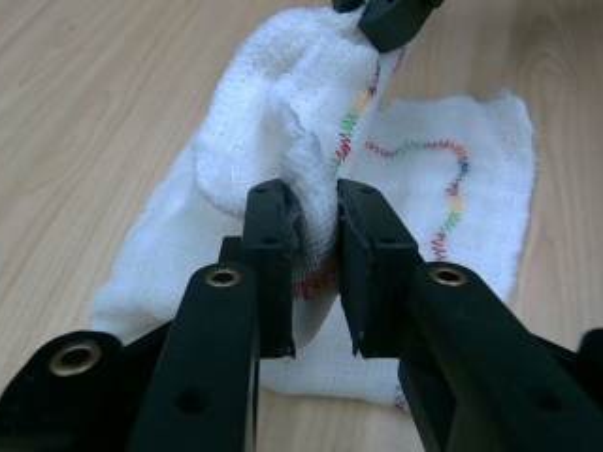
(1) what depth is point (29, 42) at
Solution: approximately 26.9 centimetres
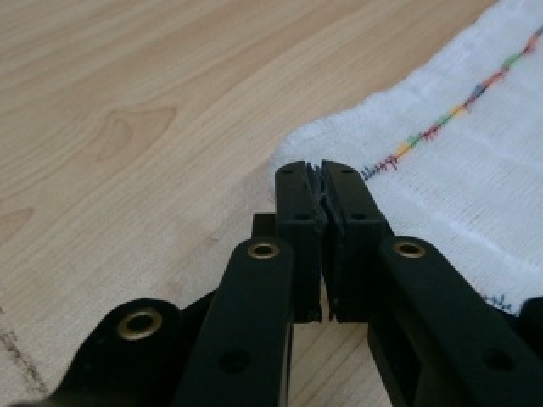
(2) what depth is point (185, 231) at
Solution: approximately 13.2 centimetres
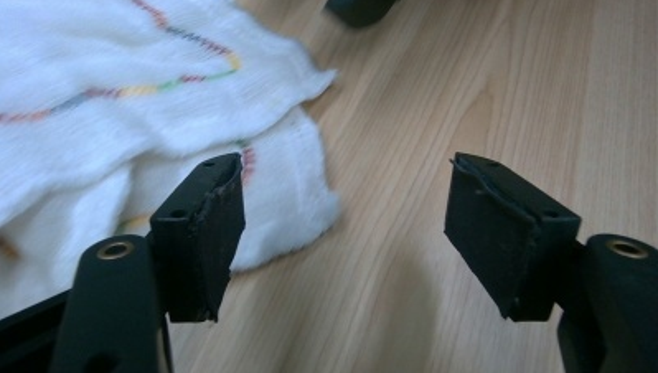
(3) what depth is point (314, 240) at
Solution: approximately 12.0 centimetres
